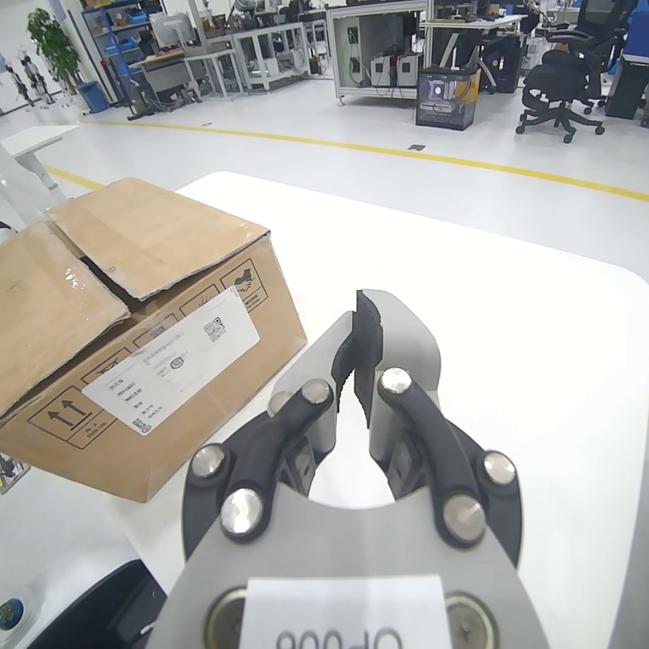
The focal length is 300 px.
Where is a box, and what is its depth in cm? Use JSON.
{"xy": [112, 359], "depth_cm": 20.0}
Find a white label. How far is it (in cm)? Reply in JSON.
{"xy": [158, 377], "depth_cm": 23.4}
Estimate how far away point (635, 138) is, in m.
2.202
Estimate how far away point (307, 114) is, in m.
3.239
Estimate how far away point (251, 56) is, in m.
4.143
